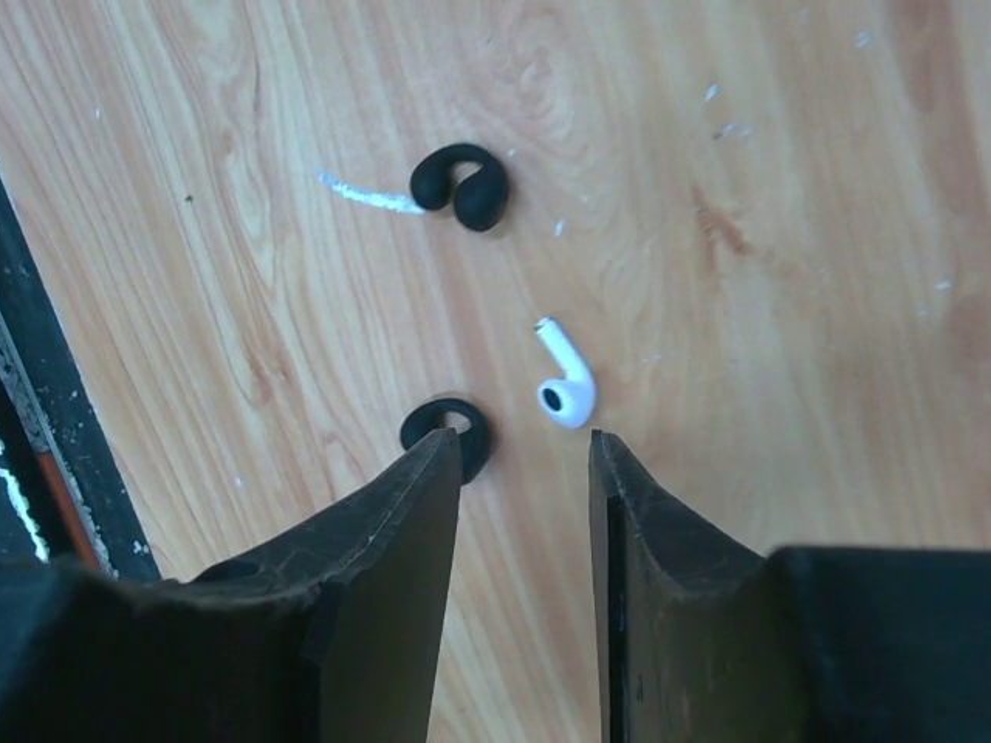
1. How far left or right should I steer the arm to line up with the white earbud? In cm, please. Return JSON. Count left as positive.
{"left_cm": -1.2}
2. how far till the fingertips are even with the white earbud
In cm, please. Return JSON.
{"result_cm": 3.7}
